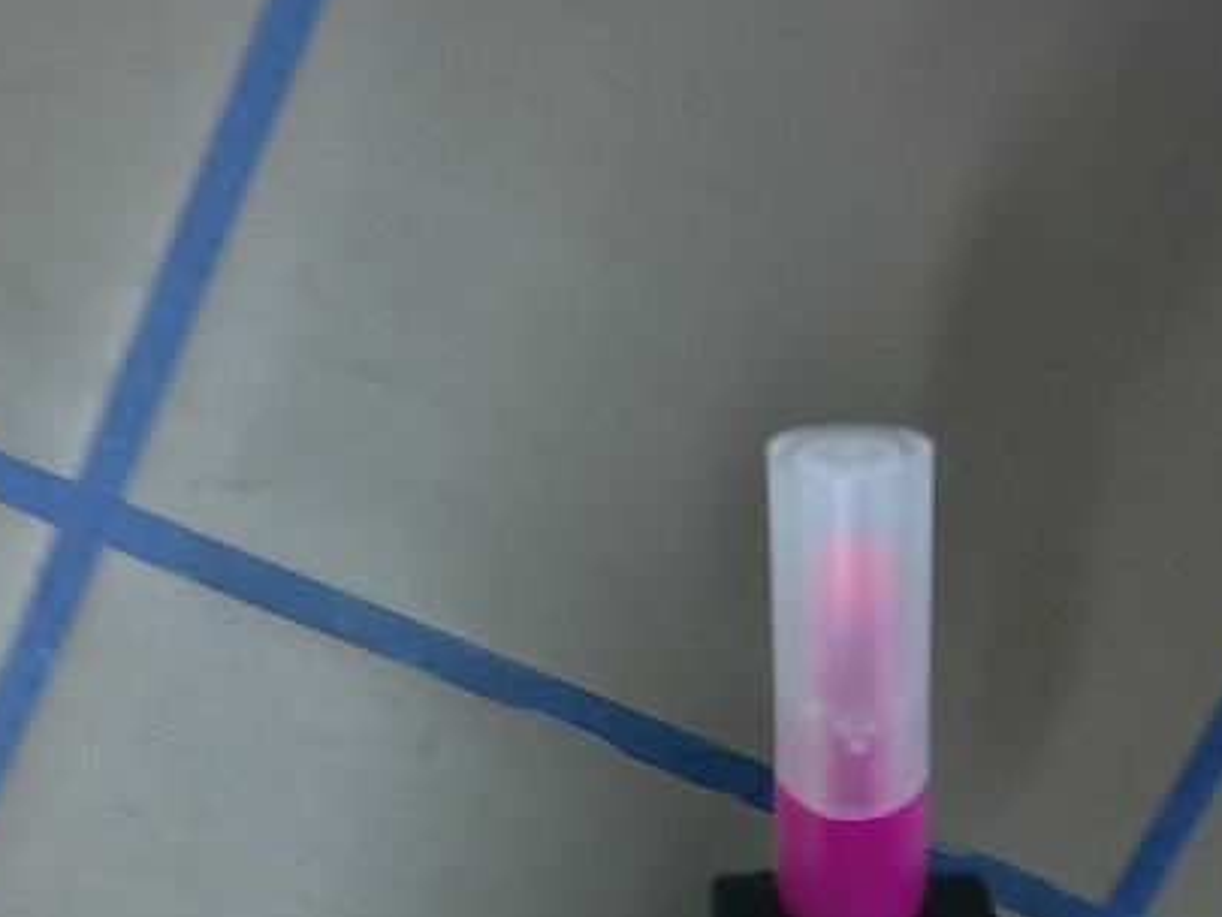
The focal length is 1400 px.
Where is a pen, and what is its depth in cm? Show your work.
Position in the image: (846, 484)
Edge pixels: (776, 802), (924, 802)
Apparent size = 924 − 776 = 148 px
Actual size ≈ 1.6 cm
Depth = focal length × actual size / apparent size = 1400 × 1.6 / 148 = 15.1 cm
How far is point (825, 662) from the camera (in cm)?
14.4
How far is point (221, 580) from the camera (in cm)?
28.5
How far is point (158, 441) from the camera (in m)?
0.278
